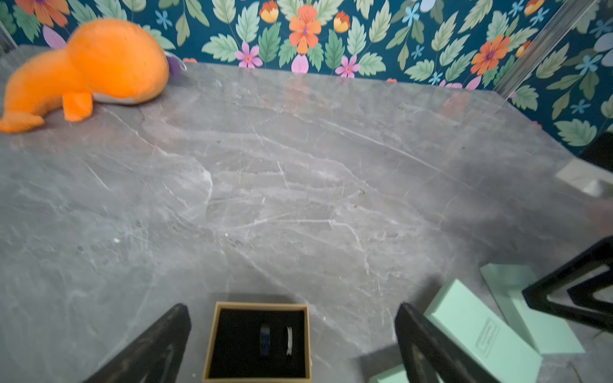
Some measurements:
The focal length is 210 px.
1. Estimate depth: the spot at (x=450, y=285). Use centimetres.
Roughly 20.8 centimetres from the viewpoint.
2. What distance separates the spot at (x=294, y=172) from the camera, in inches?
Close to 12.1 inches.
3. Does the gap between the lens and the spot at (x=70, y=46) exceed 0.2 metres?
yep
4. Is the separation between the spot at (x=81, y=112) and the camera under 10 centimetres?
nope
